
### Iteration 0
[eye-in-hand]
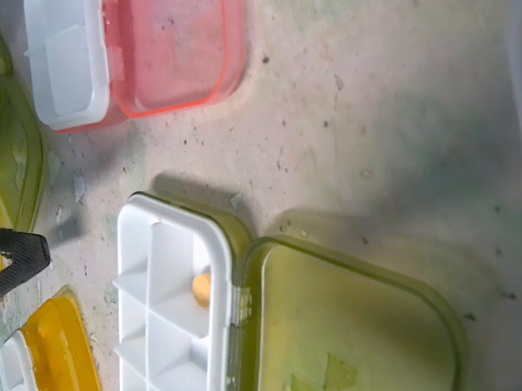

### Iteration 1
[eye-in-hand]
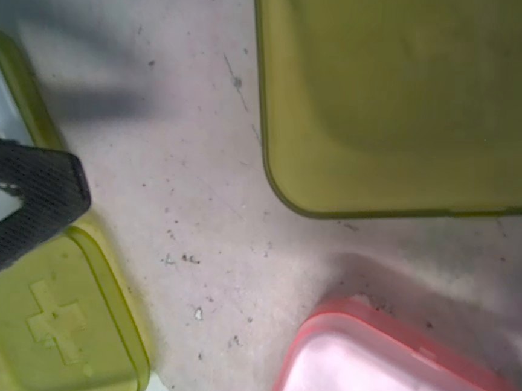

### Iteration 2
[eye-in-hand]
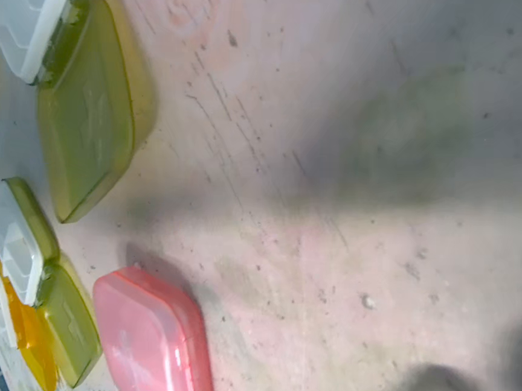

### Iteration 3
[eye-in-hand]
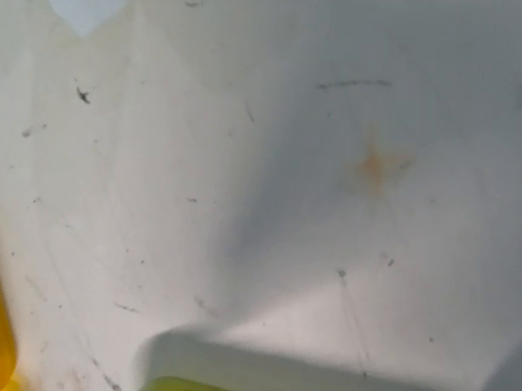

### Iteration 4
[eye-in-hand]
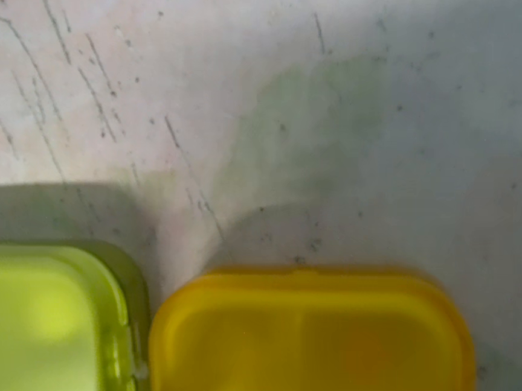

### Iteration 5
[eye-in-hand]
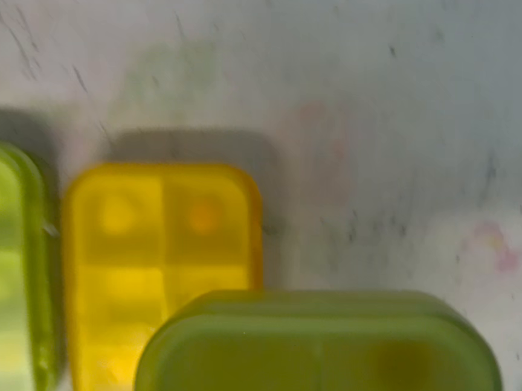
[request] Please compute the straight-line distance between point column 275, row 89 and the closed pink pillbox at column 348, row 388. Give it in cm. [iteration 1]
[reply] 8.1
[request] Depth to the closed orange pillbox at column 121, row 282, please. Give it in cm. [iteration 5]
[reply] 15.6
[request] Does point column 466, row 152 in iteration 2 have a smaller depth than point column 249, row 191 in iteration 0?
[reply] Yes.
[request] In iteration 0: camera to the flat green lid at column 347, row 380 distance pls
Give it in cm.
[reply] 11.5
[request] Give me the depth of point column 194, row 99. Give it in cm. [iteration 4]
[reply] 10.5
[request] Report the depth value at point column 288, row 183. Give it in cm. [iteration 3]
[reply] 10.2
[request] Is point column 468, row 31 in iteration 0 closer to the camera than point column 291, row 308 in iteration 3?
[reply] Yes.
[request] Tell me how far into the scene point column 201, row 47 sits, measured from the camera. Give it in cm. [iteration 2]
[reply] 14.6
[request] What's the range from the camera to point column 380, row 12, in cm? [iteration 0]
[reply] 9.9
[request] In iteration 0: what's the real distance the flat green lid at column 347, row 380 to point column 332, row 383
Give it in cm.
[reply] 0.6
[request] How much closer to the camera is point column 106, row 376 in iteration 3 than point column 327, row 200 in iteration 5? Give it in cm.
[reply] 4.4
